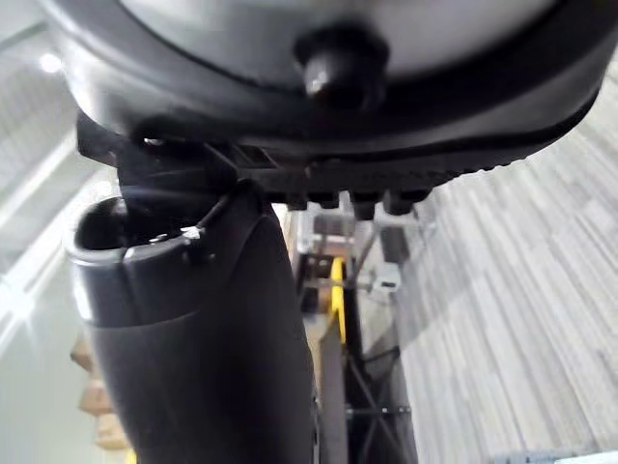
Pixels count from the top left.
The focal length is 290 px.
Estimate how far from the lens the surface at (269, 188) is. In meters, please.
0.075 meters
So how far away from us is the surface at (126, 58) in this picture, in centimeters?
4.6 centimeters
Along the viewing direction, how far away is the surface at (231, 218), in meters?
0.062 meters
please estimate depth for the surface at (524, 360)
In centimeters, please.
89.8 centimeters
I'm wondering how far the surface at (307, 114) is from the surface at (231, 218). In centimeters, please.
2.7 centimeters
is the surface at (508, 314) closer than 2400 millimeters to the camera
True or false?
True
